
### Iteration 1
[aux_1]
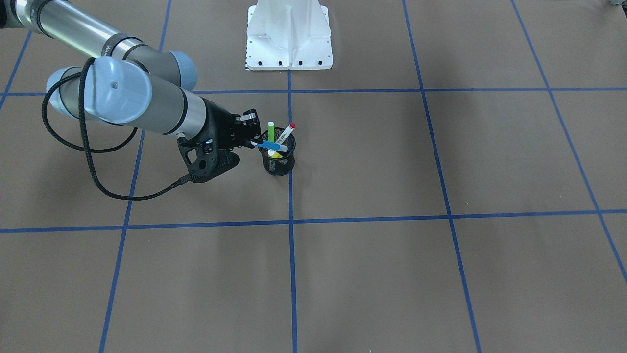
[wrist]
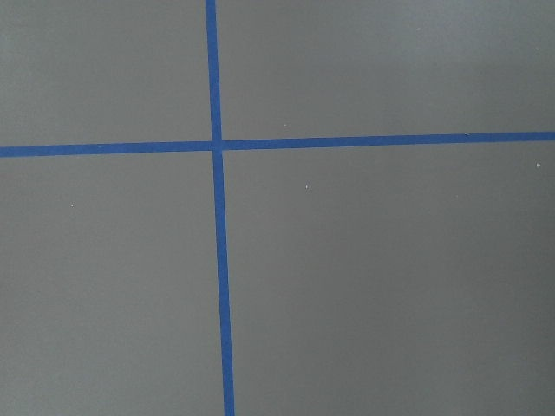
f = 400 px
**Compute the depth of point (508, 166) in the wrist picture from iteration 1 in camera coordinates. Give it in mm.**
~443 mm.

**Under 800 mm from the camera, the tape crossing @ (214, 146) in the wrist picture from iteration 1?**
Yes.


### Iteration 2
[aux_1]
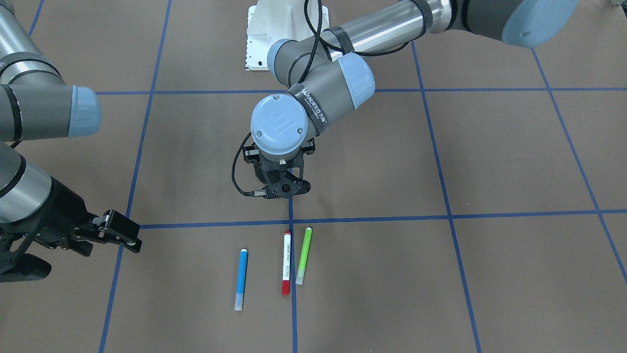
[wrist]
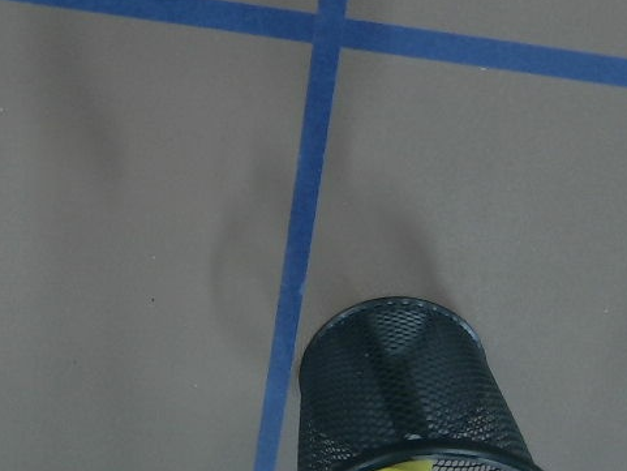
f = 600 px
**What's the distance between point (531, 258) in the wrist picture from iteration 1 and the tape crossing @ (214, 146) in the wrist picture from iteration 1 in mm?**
~364 mm.

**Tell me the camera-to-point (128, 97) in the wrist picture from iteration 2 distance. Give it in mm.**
~223 mm.

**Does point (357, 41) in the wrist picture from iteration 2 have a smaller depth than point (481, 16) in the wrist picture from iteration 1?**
Yes.

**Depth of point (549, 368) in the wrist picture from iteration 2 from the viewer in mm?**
~266 mm.

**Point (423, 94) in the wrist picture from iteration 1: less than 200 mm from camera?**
No.

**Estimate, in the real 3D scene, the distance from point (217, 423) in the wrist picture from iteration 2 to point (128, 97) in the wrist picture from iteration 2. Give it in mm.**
~149 mm.

